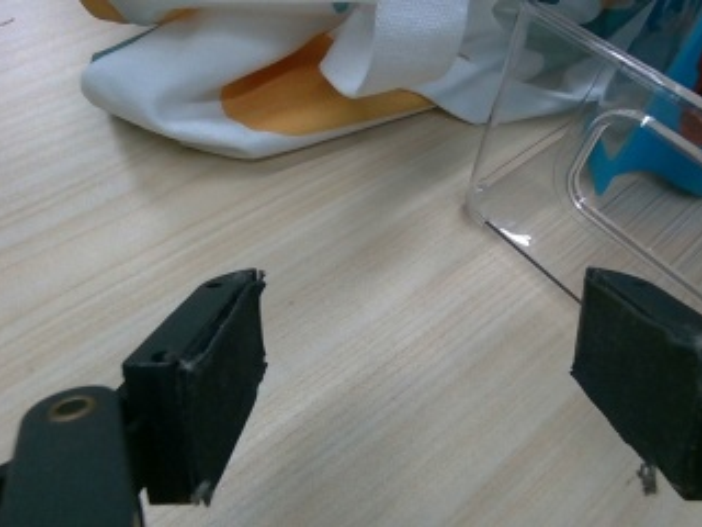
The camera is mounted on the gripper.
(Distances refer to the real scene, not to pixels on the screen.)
[INFO] point-to-point distance the spot at pixel (143, 385)–the spot at pixel (183, 271): 10cm.
[INFO] camera range to the spot at pixel (14, 297): 15cm.
[INFO] camera depth of the spot at pixel (562, 460): 13cm.
[INFO] the spot at pixel (143, 385) distance from lens: 6cm.
